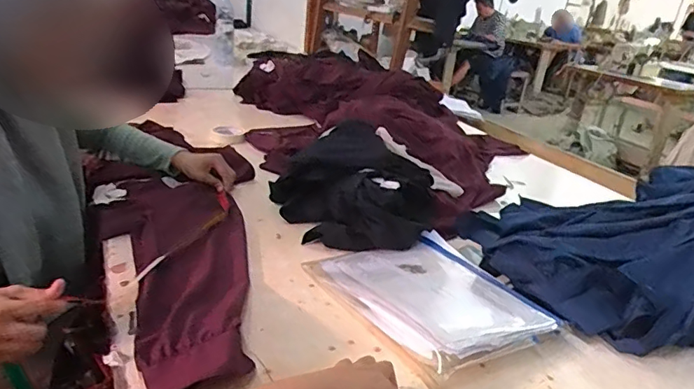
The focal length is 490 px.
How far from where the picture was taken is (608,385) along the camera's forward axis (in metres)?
0.617

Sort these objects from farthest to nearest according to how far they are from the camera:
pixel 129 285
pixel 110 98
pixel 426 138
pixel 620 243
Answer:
1. pixel 110 98
2. pixel 426 138
3. pixel 620 243
4. pixel 129 285

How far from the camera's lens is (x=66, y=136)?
1.057 m

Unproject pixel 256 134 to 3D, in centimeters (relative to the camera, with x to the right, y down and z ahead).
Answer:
(-24.2, -16.0, 132.5)

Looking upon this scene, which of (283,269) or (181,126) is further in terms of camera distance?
(181,126)

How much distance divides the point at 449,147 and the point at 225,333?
84.3cm

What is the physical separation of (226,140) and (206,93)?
51.8 cm

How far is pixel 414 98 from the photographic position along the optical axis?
1.612 metres

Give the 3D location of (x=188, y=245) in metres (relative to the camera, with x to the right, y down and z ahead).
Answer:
(-0.270, 0.086, 0.840)

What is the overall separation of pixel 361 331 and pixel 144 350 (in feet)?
0.894

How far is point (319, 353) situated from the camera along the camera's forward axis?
0.625 m

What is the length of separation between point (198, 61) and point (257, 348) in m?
2.028

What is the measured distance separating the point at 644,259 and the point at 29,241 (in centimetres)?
93.5

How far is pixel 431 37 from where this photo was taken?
7.639 ft

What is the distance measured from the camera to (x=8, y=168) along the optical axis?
2.360 ft

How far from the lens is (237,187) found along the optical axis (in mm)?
1077

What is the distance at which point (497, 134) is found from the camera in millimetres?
1887

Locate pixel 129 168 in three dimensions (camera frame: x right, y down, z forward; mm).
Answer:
(-457, -55, 1043)

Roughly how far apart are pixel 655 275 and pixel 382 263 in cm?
39.9

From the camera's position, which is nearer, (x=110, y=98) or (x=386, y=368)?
(x=386, y=368)

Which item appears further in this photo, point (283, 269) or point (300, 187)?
point (300, 187)

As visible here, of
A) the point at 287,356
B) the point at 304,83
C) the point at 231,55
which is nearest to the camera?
the point at 287,356

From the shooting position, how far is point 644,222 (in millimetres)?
828
